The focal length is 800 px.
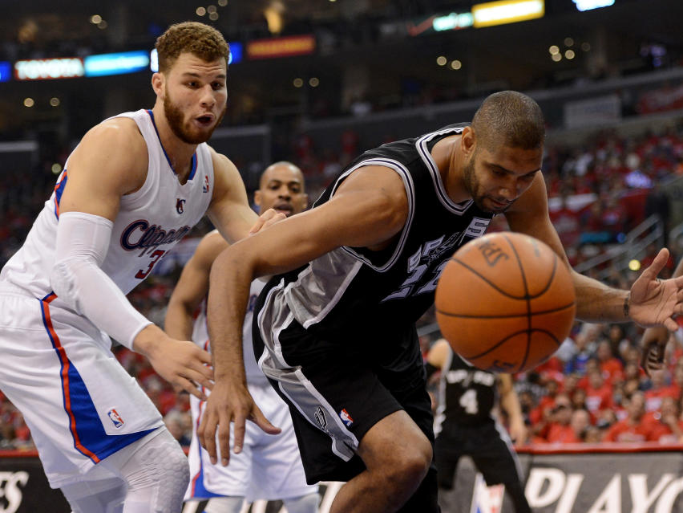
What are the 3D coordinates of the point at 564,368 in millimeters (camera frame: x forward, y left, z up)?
(11717, -3259, -1638)

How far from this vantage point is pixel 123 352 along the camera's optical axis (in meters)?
16.6

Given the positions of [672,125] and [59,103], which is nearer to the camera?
[672,125]

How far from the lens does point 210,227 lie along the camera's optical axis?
73.5ft

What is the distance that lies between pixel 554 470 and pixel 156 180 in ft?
12.2

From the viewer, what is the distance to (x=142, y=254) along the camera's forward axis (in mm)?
3391

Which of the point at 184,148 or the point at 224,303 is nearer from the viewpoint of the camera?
the point at 224,303

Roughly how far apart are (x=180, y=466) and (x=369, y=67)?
27255mm

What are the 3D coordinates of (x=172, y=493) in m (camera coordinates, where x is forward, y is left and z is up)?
(3.00, 0.63, -0.88)

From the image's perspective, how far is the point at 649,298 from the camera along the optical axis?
3190mm

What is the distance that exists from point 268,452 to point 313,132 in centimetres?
2382

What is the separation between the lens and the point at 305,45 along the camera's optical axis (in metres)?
27.2

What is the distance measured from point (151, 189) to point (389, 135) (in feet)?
77.4

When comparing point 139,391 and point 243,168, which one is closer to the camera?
point 139,391

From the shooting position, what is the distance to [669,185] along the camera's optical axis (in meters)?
17.1

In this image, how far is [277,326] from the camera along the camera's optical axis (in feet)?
10.8

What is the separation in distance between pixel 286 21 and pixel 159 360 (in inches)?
1166

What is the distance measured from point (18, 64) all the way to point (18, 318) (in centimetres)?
2863

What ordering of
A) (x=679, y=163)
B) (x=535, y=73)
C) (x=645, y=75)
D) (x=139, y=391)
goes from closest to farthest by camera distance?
(x=139, y=391) < (x=679, y=163) < (x=645, y=75) < (x=535, y=73)

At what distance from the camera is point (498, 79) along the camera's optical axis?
29574 millimetres

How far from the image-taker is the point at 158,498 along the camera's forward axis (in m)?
2.96

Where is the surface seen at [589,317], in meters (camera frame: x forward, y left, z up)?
(3.38, -1.04, -0.26)

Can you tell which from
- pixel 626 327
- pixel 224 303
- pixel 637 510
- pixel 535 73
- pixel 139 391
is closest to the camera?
pixel 224 303
